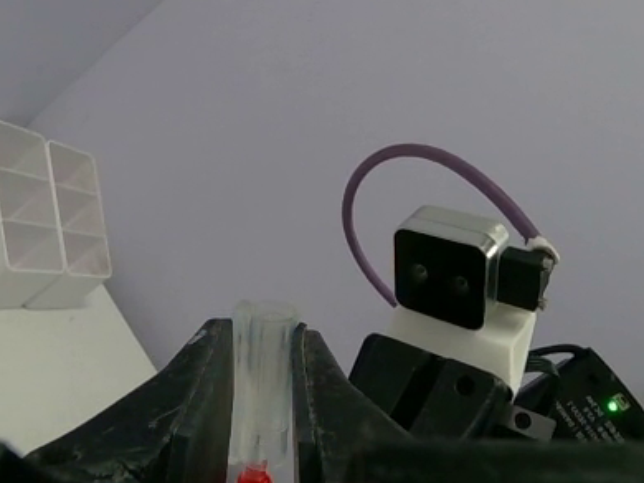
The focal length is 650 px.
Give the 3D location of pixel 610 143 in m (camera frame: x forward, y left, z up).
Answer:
(0.809, -0.349, 0.119)

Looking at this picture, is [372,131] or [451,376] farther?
[372,131]

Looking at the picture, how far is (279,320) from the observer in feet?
0.47

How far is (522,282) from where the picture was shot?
256 mm

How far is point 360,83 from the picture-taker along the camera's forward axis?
895 millimetres

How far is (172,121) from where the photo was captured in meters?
0.96

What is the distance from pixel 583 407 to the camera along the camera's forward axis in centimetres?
29.6

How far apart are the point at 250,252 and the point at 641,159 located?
51.3 cm

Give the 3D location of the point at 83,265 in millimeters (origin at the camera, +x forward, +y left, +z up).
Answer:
(781, 293, -29)

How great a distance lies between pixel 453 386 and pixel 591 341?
0.64 m

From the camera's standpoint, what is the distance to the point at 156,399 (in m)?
0.09

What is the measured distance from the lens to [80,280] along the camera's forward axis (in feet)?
2.44

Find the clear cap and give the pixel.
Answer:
(263, 351)

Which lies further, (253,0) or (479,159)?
(253,0)

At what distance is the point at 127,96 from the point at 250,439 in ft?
3.02

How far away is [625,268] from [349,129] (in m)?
0.39

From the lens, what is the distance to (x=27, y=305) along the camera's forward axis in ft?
2.35

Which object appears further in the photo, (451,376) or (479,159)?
(479,159)
